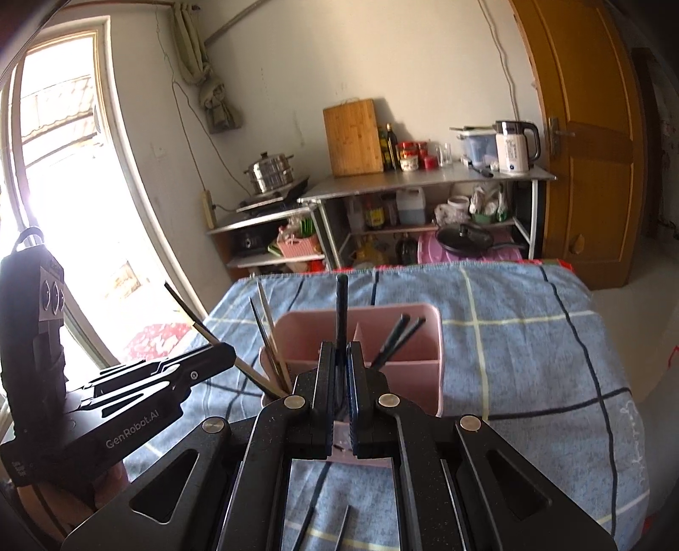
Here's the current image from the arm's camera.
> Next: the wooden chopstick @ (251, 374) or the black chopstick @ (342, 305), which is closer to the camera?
black chopstick
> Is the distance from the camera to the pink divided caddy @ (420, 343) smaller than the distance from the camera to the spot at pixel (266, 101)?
Yep
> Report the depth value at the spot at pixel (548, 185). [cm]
86.9
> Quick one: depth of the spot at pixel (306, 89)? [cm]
124.0
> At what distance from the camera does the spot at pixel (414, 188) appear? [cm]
131.7
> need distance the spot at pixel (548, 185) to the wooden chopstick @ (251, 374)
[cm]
137.7
